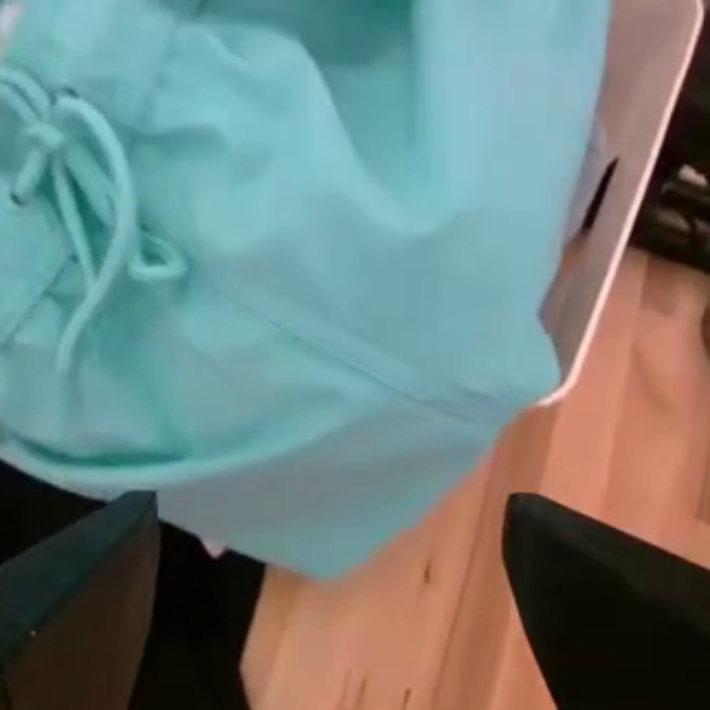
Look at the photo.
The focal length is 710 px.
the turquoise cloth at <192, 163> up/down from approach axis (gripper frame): 0.049 m up
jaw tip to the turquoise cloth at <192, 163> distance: 0.164 m
